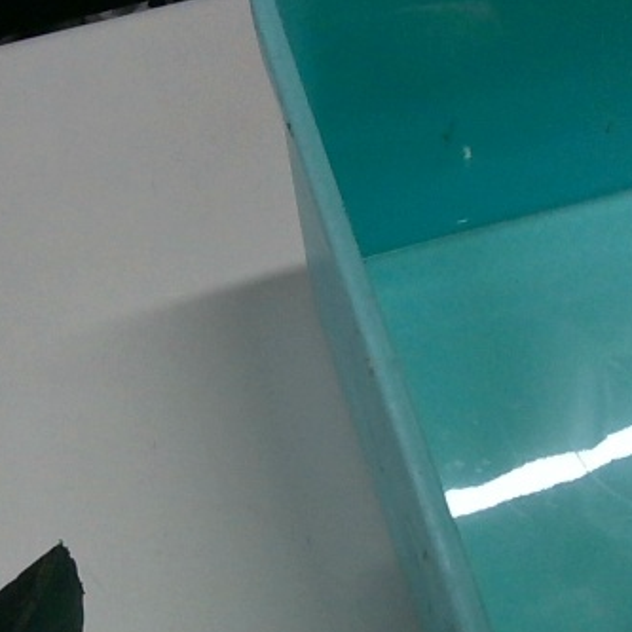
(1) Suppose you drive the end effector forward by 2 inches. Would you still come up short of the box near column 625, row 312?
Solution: yes
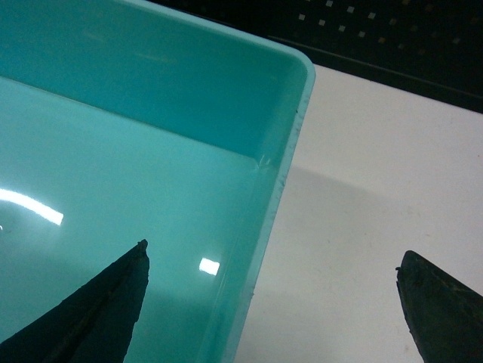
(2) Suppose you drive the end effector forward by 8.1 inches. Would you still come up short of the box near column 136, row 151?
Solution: no
